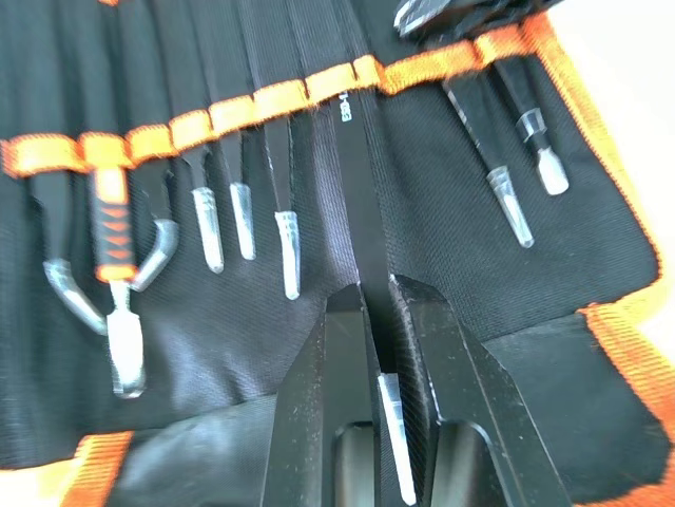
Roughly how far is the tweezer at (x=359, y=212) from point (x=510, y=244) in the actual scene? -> around 1.9 inches
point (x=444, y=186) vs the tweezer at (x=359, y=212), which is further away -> point (x=444, y=186)
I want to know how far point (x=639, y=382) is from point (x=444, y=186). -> around 2.9 inches
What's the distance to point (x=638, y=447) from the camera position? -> around 4.0 inches
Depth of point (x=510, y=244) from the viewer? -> around 4.8 inches
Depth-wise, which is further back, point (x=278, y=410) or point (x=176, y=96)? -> point (x=176, y=96)
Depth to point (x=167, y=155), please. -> around 5.2 inches
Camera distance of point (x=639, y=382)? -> around 4.1 inches
